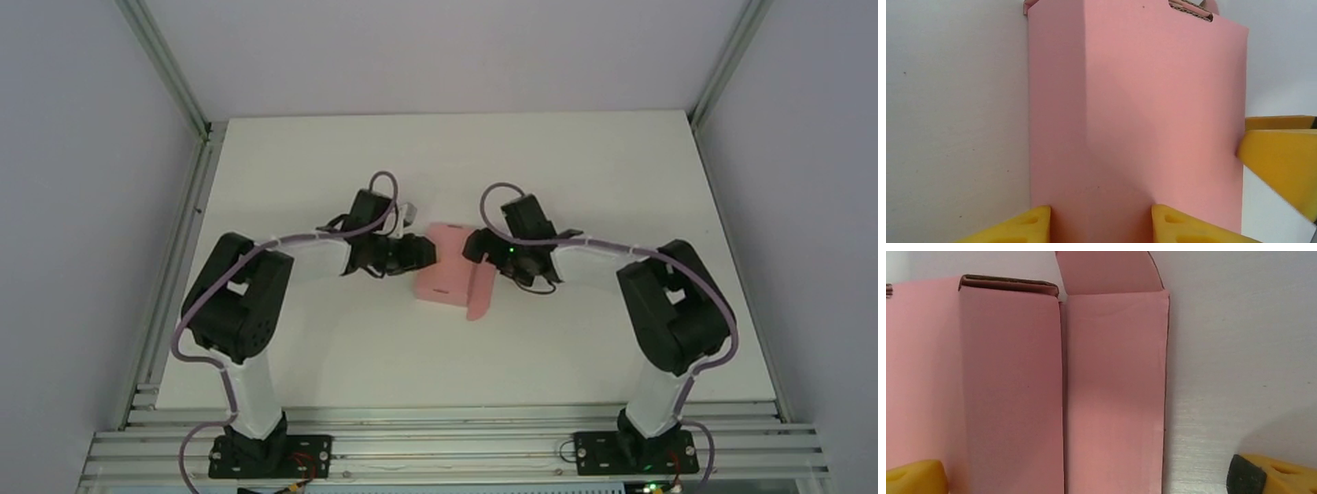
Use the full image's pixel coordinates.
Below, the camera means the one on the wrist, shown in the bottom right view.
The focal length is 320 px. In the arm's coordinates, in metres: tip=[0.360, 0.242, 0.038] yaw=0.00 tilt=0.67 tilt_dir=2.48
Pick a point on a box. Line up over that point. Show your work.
Box: at (1009, 404)
Where the gripper would land: (1119, 454)
Offset right in the picture ≈ -0.023 m
Offset up in the picture ≈ 0.021 m
Picture right, in the arm's axes = (cos(yaw), sin(yaw)) = (cos(0.00), sin(0.00)) = (1.000, 0.000)
Picture up, in the arm's axes = (-sin(yaw), cos(yaw)) = (0.000, 1.000)
Move = offset right · picture right + offset up · picture up = -0.023 · (1.000, 0.000) + 0.021 · (0.000, 1.000) = (-0.023, 0.021) m
Goal = tip + move = (0.360, 0.242) + (-0.023, 0.021) = (0.337, 0.263) m
Length of the move = √((-0.023)² + 0.021²) = 0.031 m
Lined up before the move (within 0.02 m)? 0.031 ≥ 0.02, so no
